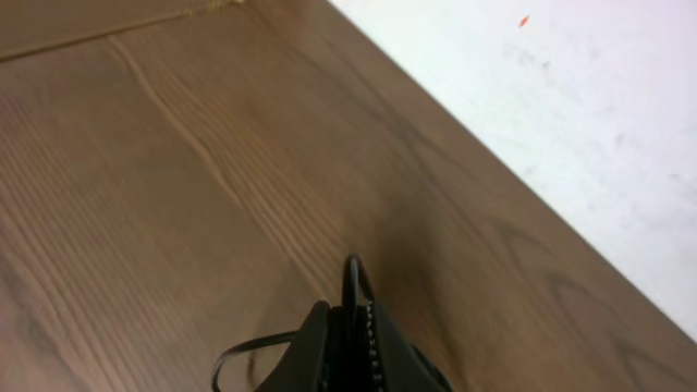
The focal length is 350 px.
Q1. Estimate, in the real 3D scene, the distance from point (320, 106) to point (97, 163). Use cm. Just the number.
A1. 27.1

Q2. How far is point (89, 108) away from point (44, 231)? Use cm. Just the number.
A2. 15.0

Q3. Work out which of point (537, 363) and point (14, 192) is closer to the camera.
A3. point (14, 192)

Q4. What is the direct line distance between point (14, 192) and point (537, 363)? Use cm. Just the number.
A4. 56.3

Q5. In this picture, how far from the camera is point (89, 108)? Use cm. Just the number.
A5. 39.4

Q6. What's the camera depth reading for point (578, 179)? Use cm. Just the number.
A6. 46.9

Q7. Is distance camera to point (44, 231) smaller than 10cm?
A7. no

